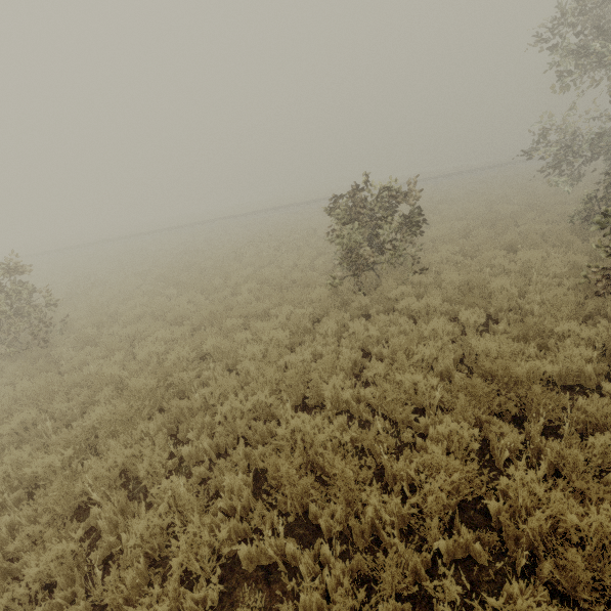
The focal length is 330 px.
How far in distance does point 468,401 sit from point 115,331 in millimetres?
9665

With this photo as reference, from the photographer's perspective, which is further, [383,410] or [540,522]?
[383,410]

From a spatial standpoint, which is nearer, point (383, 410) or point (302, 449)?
point (302, 449)

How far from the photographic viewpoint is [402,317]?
739cm

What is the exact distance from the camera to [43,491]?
15.5 ft

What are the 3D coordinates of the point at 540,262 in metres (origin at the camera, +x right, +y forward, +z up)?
(6.08, 8.52, 1.13)

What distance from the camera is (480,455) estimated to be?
4.32 metres

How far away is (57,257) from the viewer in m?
28.4

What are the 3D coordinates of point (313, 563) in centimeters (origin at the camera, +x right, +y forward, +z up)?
(8, 345, -266)

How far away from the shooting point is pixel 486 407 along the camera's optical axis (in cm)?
466

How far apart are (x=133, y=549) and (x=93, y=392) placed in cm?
440

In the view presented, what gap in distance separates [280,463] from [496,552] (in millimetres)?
2337

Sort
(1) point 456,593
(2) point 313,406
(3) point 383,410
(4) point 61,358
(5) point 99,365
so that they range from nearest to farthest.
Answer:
(1) point 456,593 → (3) point 383,410 → (2) point 313,406 → (5) point 99,365 → (4) point 61,358

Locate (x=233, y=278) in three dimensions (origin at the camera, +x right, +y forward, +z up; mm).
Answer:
(-2573, 11660, 971)

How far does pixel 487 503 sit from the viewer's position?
3.44 m

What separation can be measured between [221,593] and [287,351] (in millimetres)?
4193

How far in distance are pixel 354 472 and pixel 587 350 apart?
4299mm

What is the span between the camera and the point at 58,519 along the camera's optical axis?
4.33 meters

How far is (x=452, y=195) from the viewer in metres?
22.7

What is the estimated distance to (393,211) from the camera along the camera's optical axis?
9091 mm

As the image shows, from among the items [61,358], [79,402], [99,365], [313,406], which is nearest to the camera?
[313,406]

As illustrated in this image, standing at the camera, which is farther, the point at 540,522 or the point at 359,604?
the point at 540,522
